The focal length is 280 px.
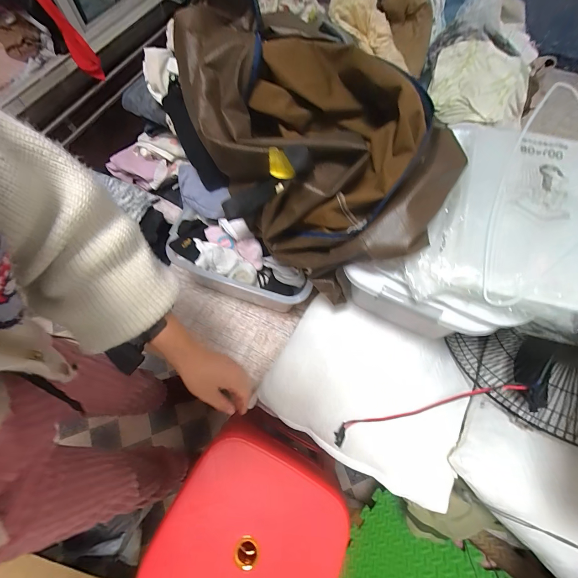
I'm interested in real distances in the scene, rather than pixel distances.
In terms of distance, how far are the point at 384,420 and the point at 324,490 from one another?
17.6 cm

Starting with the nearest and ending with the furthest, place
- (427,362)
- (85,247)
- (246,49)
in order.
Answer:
(85,247) < (246,49) < (427,362)

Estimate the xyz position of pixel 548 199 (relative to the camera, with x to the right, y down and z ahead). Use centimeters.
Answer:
(34.2, -11.8, 36.6)

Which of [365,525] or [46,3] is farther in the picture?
[46,3]

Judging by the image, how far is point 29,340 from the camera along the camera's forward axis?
0.310m

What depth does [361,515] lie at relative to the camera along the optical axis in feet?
2.474

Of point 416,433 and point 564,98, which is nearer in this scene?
point 416,433

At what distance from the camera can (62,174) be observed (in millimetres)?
275

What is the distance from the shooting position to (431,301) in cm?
40.3

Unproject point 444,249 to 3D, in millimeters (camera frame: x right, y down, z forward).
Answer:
(210, -54, 376)

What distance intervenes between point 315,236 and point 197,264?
0.270 meters

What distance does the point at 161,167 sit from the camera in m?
0.766

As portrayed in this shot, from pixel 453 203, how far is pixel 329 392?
0.380 metres

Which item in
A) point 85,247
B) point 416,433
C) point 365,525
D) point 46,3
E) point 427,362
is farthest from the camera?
point 46,3

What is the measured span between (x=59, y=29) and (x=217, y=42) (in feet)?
3.532

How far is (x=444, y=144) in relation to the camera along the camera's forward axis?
36.6 cm

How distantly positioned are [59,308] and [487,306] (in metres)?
0.539

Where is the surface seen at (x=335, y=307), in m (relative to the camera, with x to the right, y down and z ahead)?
(0.098, 0.039, 0.588)

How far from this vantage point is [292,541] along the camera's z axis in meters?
0.483

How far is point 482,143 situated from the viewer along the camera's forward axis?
17.06 inches

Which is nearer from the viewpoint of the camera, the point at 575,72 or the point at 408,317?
the point at 408,317

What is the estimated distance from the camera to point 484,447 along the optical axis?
454 millimetres

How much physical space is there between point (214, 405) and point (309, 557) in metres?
0.327
